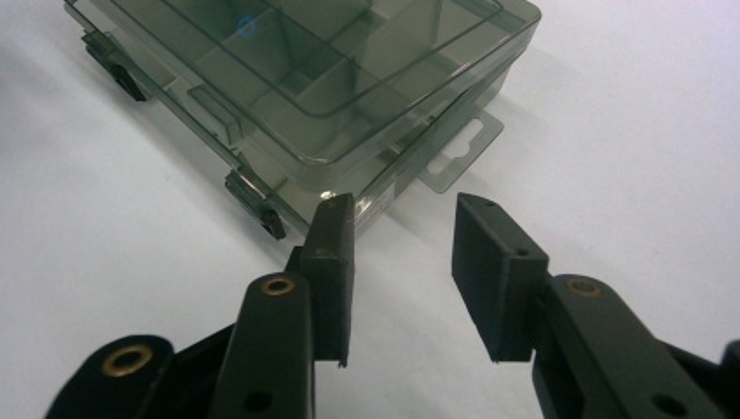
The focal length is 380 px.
**Guess how far the spot at pixel column 480, row 86 is from the lens. Use a full sentence.**
The distance between the lens and the spot at pixel column 480, row 86 is 17.3 centimetres.

**Depth estimate for the spot at pixel column 526, row 189, please. Use a full sentence.**
The distance from the camera to the spot at pixel column 526, row 189 is 17.9 centimetres.

**Estimate the real-world distance between the spot at pixel column 175, row 304 and the spot at pixel column 304, row 271. Use a full sentence.**
Going straight from the spot at pixel column 175, row 304 to the spot at pixel column 304, row 271 covers 11.9 centimetres.

**Distance, the spot at pixel column 526, row 189 to the spot at pixel column 480, row 91? Use a full sentence.**
Between the spot at pixel column 526, row 189 and the spot at pixel column 480, row 91, the distance is 5.1 centimetres.

